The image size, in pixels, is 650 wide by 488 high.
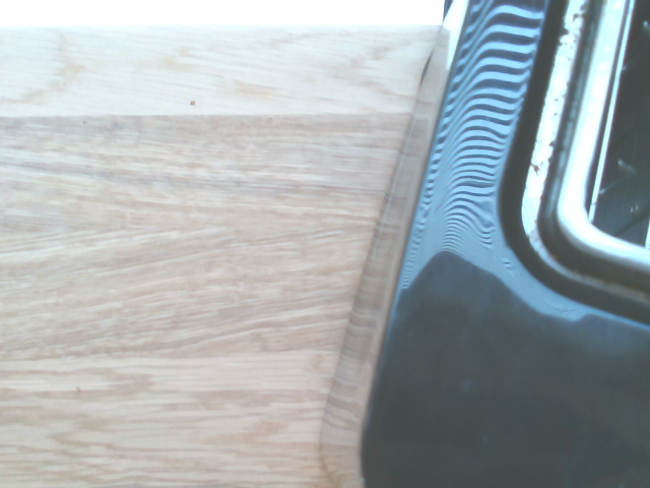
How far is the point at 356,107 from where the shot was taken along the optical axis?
0.264 metres

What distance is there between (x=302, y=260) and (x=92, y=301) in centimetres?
8.1

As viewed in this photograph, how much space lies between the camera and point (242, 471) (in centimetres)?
22.3

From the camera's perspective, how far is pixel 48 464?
0.220 m

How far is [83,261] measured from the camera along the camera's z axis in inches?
9.49

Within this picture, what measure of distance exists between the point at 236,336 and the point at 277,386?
2.5 cm

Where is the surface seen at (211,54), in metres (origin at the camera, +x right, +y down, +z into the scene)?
(-0.050, -0.080, 0.268)

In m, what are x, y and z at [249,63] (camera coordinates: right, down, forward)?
(-0.033, -0.076, 0.268)

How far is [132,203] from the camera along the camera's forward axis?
0.248 metres

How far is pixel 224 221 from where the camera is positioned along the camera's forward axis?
0.248 metres

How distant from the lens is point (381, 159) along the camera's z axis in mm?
258

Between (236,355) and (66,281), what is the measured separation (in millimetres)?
72

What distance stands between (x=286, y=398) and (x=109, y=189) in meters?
0.109

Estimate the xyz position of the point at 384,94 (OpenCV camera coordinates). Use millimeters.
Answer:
(25, -63, 267)

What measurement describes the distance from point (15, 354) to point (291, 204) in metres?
0.118

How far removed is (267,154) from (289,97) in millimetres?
28

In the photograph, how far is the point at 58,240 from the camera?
0.797 feet

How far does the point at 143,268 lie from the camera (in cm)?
24.1
